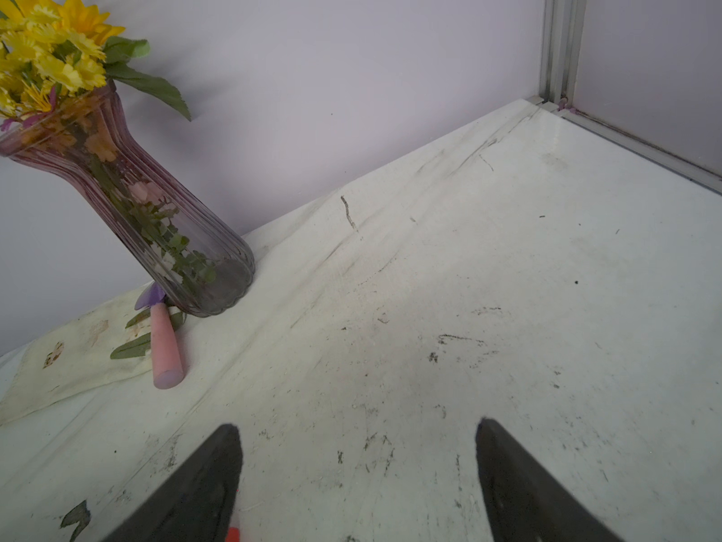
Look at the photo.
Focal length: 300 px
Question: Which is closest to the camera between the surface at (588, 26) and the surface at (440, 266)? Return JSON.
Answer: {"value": "surface at (440, 266)"}

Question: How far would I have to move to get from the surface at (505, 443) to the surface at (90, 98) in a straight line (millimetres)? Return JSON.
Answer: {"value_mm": 312}

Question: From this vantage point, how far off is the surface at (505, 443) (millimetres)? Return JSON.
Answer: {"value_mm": 81}

